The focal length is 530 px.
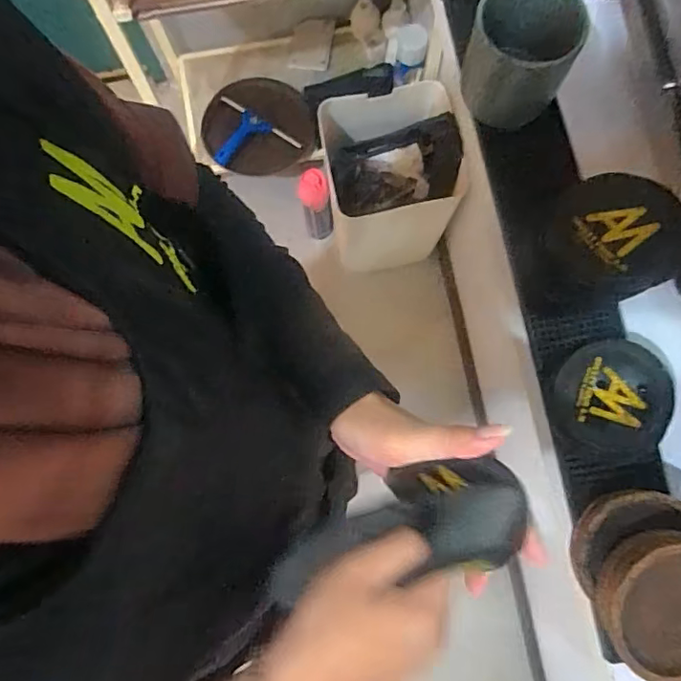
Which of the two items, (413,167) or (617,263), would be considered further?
(413,167)

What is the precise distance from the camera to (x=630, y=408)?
418 millimetres

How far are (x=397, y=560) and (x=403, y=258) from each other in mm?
1159

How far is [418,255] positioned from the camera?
135.8 cm

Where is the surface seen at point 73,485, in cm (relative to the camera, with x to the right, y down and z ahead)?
(-8.7, 4.7, 17.3)

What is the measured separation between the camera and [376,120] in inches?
44.77

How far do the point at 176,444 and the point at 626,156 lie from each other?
0.433m

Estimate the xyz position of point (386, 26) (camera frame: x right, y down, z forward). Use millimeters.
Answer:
(114, -774, 1314)

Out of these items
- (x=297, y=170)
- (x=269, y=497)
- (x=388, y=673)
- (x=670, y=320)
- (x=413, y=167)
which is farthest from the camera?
(x=297, y=170)

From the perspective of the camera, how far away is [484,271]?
122.1 cm

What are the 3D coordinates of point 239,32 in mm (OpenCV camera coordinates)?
(-250, -761, 1321)

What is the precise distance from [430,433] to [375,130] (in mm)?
1000

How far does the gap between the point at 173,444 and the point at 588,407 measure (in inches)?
12.36

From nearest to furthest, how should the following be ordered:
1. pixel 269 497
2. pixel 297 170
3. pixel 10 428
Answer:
1. pixel 10 428
2. pixel 269 497
3. pixel 297 170

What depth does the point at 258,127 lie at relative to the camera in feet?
4.150

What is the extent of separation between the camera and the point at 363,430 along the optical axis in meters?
0.305

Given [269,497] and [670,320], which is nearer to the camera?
[269,497]

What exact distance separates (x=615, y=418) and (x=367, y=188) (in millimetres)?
863

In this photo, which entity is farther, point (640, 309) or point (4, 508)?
point (640, 309)

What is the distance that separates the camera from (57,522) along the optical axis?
0.562ft

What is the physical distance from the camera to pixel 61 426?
0.170m

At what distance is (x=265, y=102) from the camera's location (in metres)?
1.334

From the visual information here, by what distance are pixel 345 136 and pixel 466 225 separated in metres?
0.339
